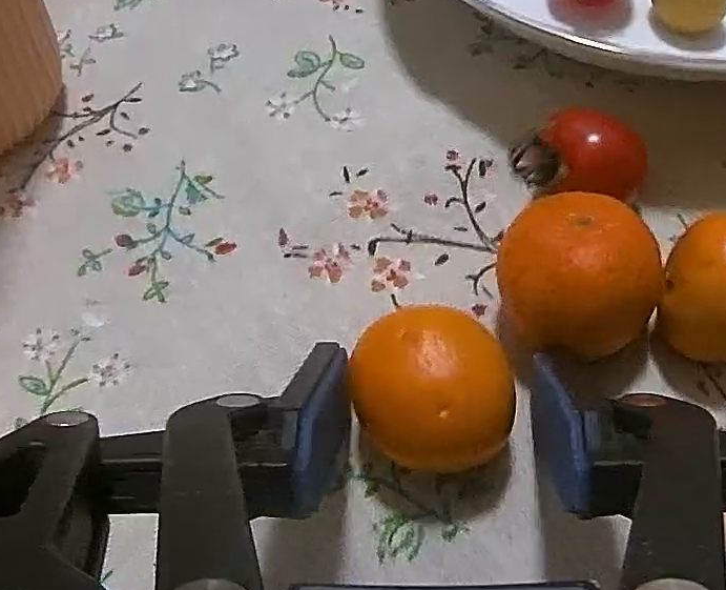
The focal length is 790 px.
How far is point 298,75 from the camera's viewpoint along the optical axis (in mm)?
229

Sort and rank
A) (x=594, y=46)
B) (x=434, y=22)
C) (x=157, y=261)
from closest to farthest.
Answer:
(x=594, y=46)
(x=157, y=261)
(x=434, y=22)

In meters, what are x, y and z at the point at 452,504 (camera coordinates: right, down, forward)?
(0.018, 0.044, 0.160)

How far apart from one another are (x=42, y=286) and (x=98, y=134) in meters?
0.054

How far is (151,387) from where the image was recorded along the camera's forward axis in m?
0.179

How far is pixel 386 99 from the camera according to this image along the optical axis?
0.726 feet

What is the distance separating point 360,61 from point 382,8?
0.026 metres

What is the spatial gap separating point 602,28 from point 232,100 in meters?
0.113

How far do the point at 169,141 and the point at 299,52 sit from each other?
1.99 inches

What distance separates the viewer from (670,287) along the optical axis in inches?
6.34

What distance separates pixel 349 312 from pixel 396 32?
0.329 ft

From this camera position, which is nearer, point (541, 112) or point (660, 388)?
point (660, 388)

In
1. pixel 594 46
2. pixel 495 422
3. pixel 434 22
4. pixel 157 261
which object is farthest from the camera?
pixel 434 22

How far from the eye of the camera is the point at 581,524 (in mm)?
155

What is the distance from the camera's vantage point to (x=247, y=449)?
111 mm

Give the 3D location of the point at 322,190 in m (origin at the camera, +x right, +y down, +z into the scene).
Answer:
(-0.011, -0.027, 0.205)

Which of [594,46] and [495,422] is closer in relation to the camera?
[495,422]

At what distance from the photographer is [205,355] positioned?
18.3cm

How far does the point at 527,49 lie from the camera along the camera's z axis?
22.6 cm

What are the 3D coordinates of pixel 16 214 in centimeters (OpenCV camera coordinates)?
(-10.0, -2.0, 20.9)

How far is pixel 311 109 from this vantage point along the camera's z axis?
222 millimetres

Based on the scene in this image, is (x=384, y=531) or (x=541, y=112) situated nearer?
(x=384, y=531)

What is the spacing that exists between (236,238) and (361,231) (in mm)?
32
